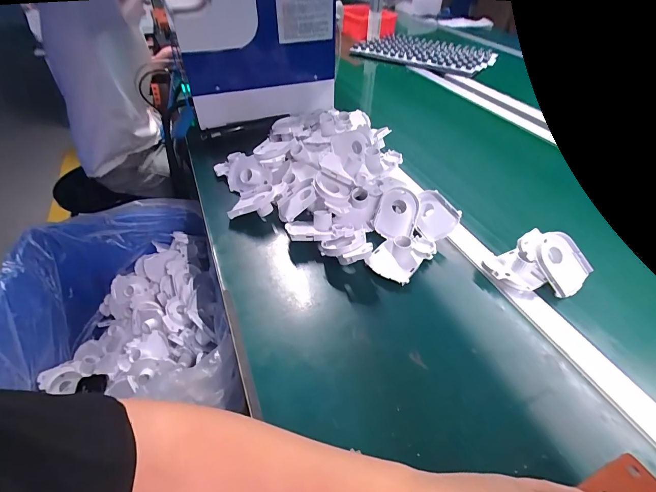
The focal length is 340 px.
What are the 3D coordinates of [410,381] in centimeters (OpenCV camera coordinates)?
(8.9, 14.6, 37.0)

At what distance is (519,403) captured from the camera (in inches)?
14.06

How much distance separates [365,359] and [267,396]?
0.368ft

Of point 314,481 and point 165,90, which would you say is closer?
point 314,481

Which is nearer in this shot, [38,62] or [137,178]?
[137,178]

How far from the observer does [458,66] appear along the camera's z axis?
1081 mm

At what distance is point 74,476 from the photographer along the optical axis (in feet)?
0.670

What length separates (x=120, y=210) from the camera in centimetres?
76.6

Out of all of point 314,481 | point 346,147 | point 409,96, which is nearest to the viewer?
point 314,481

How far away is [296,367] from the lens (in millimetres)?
380

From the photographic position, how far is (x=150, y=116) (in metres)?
1.051

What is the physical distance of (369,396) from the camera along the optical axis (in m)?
0.355

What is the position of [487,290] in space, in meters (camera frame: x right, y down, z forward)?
(0.221, 0.062, 0.476)

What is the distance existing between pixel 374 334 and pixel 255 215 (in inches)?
10.76

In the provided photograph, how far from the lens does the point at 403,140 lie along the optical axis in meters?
1.526

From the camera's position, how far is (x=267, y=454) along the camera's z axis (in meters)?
0.258

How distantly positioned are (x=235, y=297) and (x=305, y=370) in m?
0.146

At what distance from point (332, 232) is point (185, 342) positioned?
0.360 meters

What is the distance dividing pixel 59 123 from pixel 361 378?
215.6 centimetres

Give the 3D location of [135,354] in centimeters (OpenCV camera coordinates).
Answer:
(-36.7, 20.5, 65.4)

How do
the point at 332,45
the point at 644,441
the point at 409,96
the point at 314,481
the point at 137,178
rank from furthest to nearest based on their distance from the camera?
the point at 409,96, the point at 137,178, the point at 332,45, the point at 644,441, the point at 314,481

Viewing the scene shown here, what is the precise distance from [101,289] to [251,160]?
1.722ft

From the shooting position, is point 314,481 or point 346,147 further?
point 346,147
